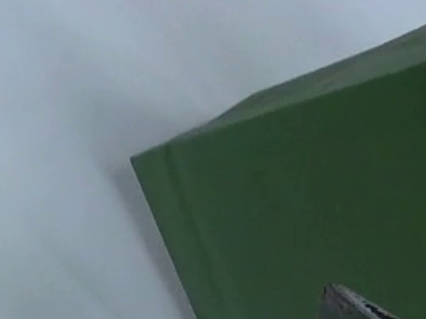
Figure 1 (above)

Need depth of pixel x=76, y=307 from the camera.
About 42.1 centimeters
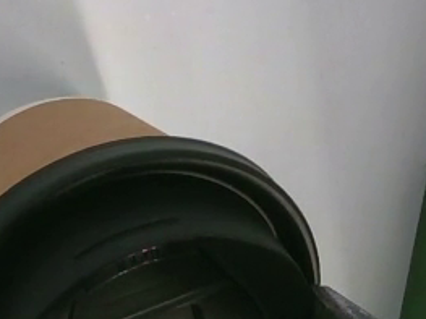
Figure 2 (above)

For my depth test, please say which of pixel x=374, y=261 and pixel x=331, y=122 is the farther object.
Pixel x=374, y=261
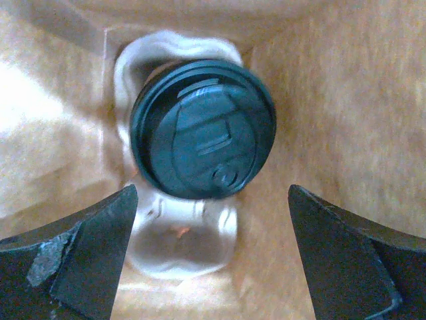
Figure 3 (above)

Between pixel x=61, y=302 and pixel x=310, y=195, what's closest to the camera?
Pixel x=61, y=302
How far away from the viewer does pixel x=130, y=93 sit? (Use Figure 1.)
About 47.5 centimeters
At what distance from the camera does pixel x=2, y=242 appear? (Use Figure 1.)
About 42.4 centimeters
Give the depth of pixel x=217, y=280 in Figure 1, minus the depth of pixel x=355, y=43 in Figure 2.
9.8 centimeters
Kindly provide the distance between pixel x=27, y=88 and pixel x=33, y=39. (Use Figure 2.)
About 1.6 centimeters
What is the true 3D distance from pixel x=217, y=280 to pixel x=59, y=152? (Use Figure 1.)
About 15.6 centimeters
